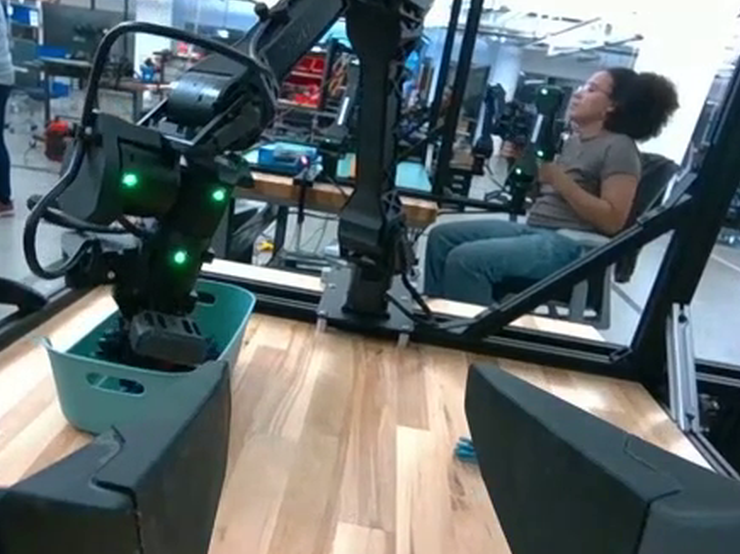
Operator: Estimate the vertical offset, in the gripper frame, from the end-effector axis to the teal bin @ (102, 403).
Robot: down: 6.8 inches
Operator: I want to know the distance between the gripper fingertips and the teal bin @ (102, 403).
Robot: 14.8 inches
